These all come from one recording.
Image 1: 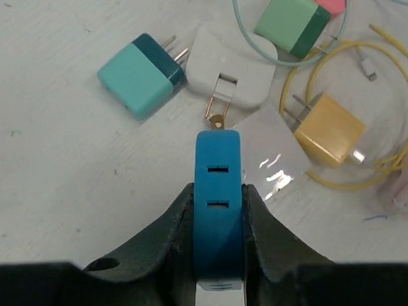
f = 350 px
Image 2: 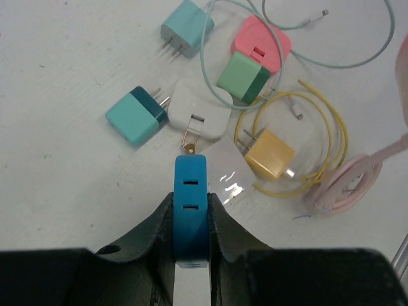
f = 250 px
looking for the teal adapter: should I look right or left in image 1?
Left
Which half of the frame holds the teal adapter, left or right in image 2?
Left
